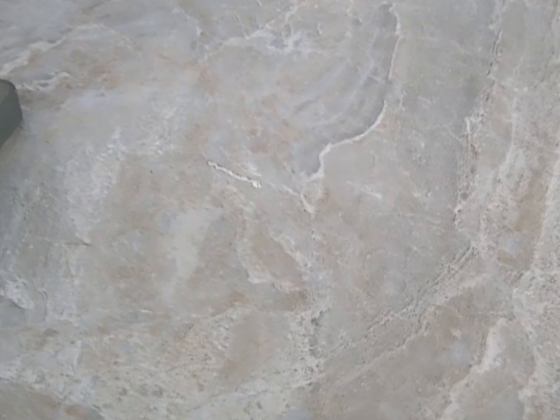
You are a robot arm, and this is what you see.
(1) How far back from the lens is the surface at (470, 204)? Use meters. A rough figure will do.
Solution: 0.24 m
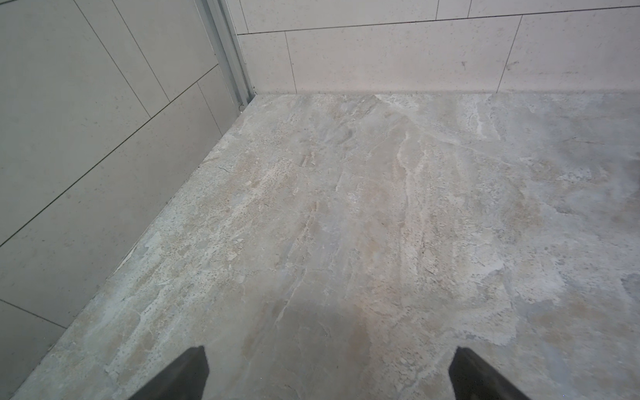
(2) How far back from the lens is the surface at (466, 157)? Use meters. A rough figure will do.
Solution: 0.27 m
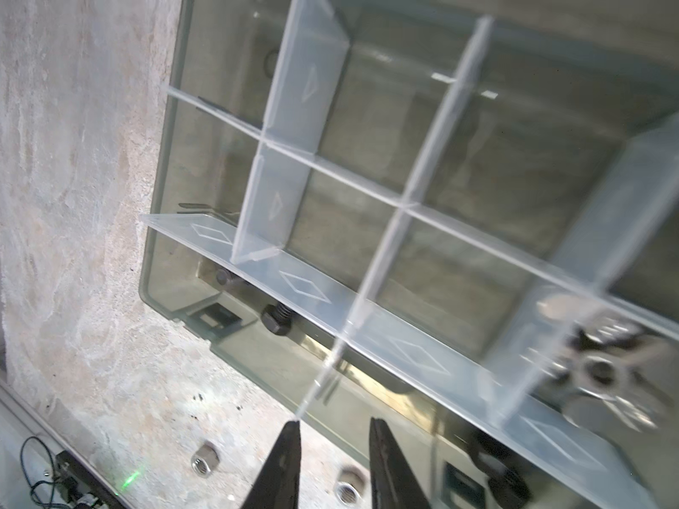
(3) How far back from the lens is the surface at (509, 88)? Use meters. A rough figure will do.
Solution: 0.14 m
